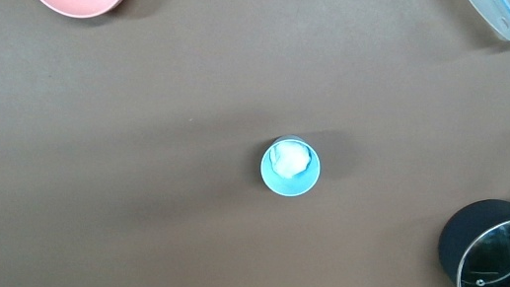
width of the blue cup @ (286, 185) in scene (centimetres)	8
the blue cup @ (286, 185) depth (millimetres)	546
